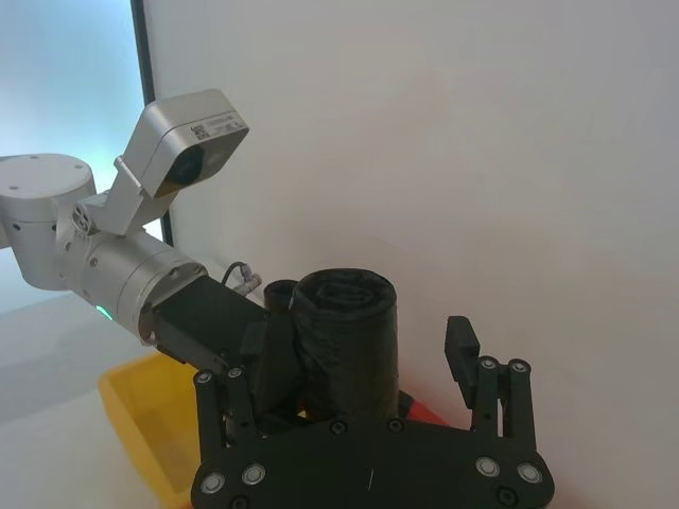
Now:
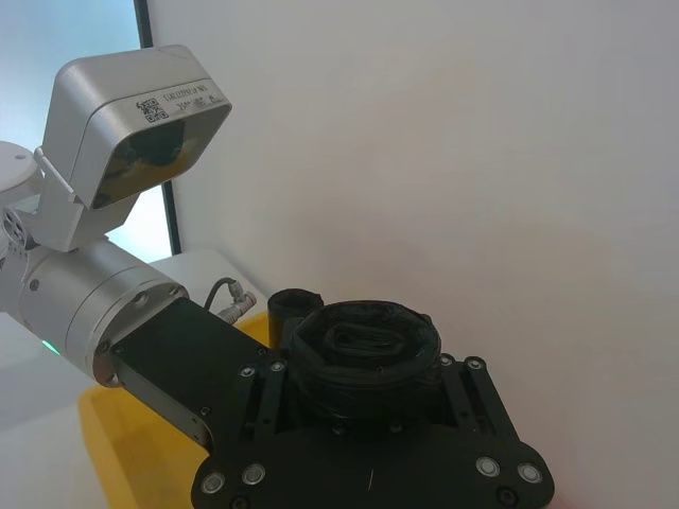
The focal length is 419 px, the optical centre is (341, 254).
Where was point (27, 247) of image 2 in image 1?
[89, 233]
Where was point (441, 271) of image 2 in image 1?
[411, 262]
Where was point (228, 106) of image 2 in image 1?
[247, 129]
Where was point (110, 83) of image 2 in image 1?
[175, 115]
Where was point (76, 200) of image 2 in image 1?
[142, 193]
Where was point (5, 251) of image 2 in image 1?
[71, 237]
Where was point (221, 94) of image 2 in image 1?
[242, 121]
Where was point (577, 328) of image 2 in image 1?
[518, 300]
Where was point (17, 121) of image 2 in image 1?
[23, 140]
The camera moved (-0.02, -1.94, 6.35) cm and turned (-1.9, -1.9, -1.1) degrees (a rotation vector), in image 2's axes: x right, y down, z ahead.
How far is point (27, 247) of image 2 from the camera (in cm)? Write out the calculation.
Match in image 1: (89, 233)
Lens distortion: small
Without the rotation = (89, 233) rotated by (1.9, 1.9, 1.1) degrees = (108, 215)
Parallax in x = 108 − 27 = 81 px
Pixels from centre = 108 − 341 = -233 px
Depth = (focal length × move right − pixels from centre × move ahead) ÷ parallax = (419 × (-0.02) − (-233) × 6.35) ÷ 81 = (-8.38 − (-1479.55)) ÷ 81 = 1471.17 ÷ 81 = 18.2 cm
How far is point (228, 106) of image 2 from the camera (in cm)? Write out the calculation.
Match in image 1: (247, 129)
Lens distortion: small
Without the rotation = (247, 129) rotated by (1.9, 1.9, 1.1) degrees = (263, 113)
Parallax in x = 263 − 228 = 35 px
Pixels from centre = 263 − 341 = -78 px
Depth = (focal length × move right − pixels from centre × move ahead) ÷ parallax = (419 × (-0.02) − (-78) × 6.35) ÷ 35 = (-8.38 − (-495.3)) ÷ 35 = 486.92 ÷ 35 = 13.9 cm
